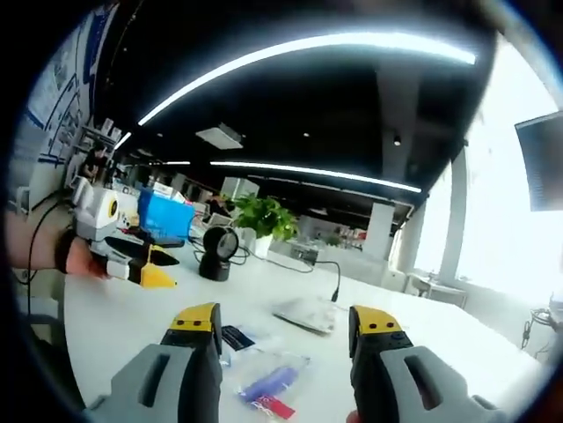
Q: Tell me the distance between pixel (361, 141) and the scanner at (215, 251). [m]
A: 3.163 metres
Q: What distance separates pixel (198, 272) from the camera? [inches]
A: 16.4 inches
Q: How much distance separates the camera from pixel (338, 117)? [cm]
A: 253.9 centimetres
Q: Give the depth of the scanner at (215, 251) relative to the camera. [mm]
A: 415 millimetres
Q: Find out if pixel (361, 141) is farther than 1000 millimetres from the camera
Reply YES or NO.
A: YES
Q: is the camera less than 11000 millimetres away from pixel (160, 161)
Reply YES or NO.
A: YES
